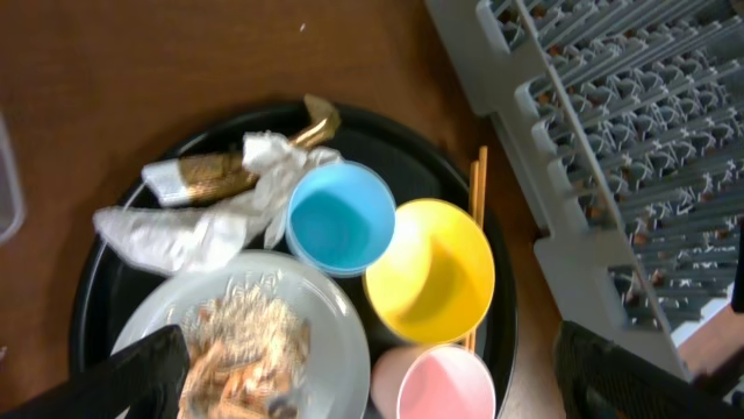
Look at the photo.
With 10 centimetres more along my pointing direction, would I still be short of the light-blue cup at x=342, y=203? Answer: yes
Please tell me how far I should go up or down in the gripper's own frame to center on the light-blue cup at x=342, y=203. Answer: It's 5.6 centimetres down in the gripper's frame.
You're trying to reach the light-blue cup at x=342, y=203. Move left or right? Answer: The light-blue cup at x=342, y=203? left.
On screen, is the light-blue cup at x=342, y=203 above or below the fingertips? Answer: In the image, the light-blue cup at x=342, y=203 is above the fingertips.
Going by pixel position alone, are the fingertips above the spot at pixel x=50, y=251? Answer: No.
